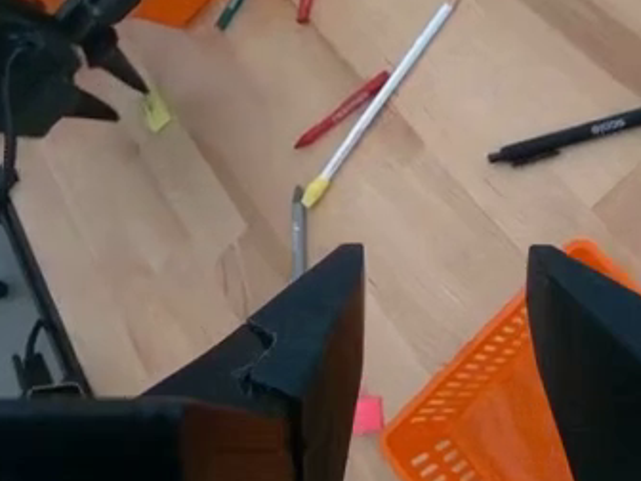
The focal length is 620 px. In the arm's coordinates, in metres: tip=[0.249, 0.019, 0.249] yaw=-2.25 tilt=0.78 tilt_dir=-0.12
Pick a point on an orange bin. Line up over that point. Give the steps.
Orange bin: pixel (485, 386)
Going straight down, the gripper lands at: (639, 317)
Offset right in the picture ≈ -0.086 m
Offset up in the picture ≈ -0.036 m
Picture right, in the arm's axes = (cos(yaw), sin(yaw)) = (cos(-2.25), sin(-2.25)) = (-0.628, -0.778)
Picture up, in the arm's axes = (-sin(yaw), cos(yaw)) = (0.778, -0.628)
Move = offset right × picture right + offset up × picture up = -0.086 × (-0.628, -0.778) + (-0.036) × (0.778, -0.628) = (0.026, 0.090) m
Goal = tip + move = (0.249, 0.019) + (0.026, 0.090) = (0.275, 0.109) m
Length of the move = √(0.026² + 0.090²) = 0.094 m
Lined up before moving (within 0.02 m)? 0.094 ≥ 0.02, so no
